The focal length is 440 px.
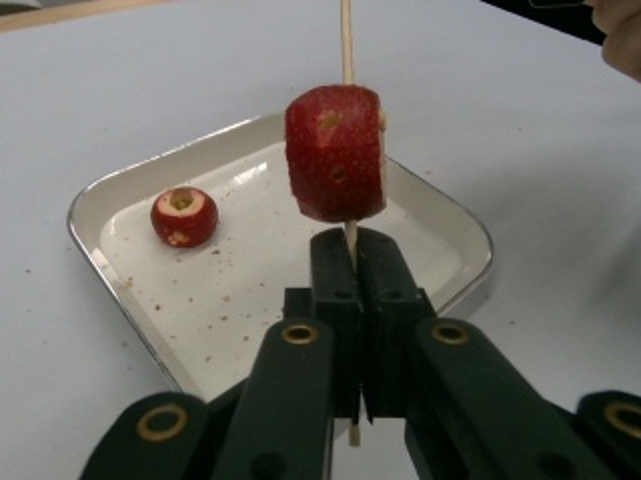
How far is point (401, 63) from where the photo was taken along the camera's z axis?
35.7cm

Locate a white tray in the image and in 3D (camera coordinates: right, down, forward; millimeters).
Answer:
(469, 241), at (69, 0, 205)

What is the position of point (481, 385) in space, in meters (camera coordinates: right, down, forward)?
(0.021, 0.019, 0.059)

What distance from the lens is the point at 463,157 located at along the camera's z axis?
0.272m

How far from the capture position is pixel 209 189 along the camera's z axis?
226 mm

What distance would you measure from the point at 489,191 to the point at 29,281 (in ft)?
0.778

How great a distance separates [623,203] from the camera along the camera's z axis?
0.254 meters

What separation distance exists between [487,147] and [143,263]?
21.9 cm

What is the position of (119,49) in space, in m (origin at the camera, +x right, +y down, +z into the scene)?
(-0.159, -0.151, 0.333)

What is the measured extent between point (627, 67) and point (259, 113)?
0.659ft

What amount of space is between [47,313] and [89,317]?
17 mm

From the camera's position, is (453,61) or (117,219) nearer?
(117,219)

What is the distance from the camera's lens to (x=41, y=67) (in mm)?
303

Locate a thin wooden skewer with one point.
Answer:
(345, 39)

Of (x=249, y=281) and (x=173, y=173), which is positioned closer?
(x=249, y=281)

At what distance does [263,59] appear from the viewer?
0.342 m

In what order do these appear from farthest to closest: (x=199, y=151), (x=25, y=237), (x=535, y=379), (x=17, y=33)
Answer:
(x=17, y=33), (x=199, y=151), (x=25, y=237), (x=535, y=379)

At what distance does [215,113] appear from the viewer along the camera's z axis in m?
0.281

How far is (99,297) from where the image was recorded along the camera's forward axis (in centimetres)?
17.8
